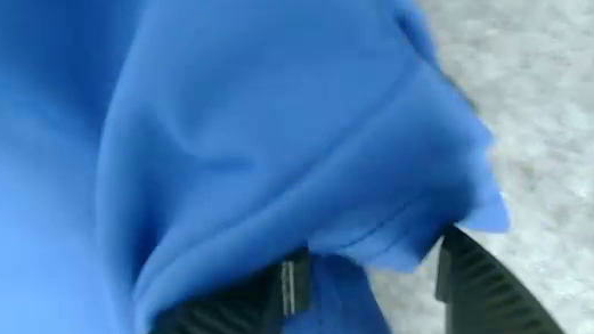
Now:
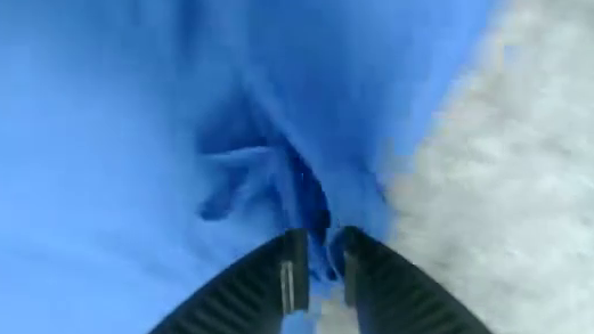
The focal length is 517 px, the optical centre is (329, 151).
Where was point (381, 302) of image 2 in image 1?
on the gripper
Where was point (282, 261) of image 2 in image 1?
on the gripper
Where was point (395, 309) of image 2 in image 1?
on the gripper
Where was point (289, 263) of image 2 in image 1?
on the gripper
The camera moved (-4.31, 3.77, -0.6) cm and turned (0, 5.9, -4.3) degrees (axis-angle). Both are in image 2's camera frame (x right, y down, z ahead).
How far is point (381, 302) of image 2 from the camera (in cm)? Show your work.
Same point in image 1: it moves with the camera, so can't triangulate
Depth: about 10.4 cm
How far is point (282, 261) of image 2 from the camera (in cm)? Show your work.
Same point in image 1: it moves with the camera, so can't triangulate
Depth: about 12.0 cm
